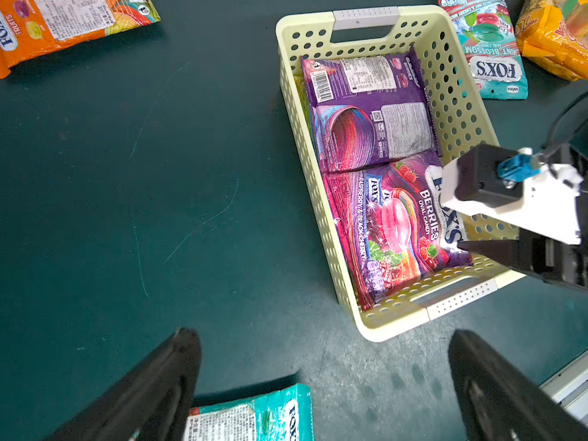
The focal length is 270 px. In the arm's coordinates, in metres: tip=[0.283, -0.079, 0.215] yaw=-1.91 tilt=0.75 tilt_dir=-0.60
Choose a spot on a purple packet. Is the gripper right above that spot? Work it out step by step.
Purple packet: at (369, 114)
Where the gripper would land: (280, 292)
Error right in the picture ≈ 0.087 m
Error up in the picture ≈ 0.180 m
Picture right, in the arm's axes = (cos(yaw), sin(yaw)) = (cos(-1.91), sin(-1.91)) = (-0.333, -0.943)
Picture up, in the arm's axes = (-sin(yaw), cos(yaw)) = (0.943, -0.333)
Move = error right · picture right + error up · picture up = 0.087 · (-0.333, -0.943) + 0.180 · (0.943, -0.333) = (0.141, -0.142) m
Goal = tip + move = (0.283, -0.079) + (0.141, -0.142) = (0.424, -0.221) m
Length of the move = √(0.141² + (-0.142)²) = 0.200 m
Lined up (within 0.02 m)? 0.200 ≥ 0.02, so no
